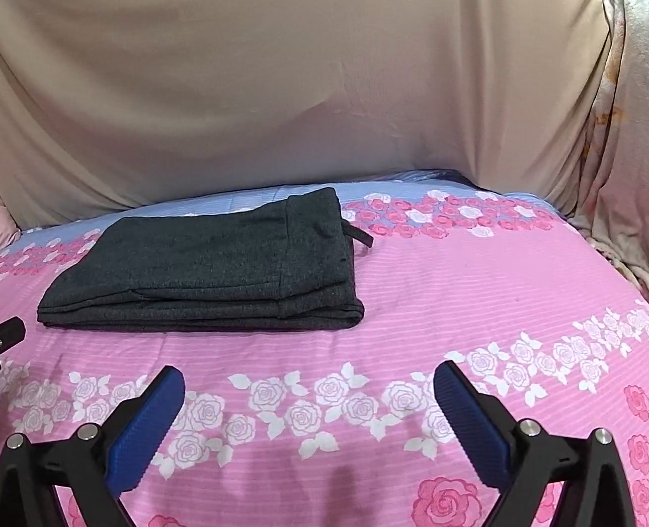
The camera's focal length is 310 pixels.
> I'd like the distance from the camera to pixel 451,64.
about 14.0 inches
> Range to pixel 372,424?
about 6.1 inches
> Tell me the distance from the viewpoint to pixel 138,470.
about 2.3 inches
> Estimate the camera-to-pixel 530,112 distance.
about 14.7 inches
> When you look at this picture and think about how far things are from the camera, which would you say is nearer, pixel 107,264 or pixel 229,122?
pixel 107,264
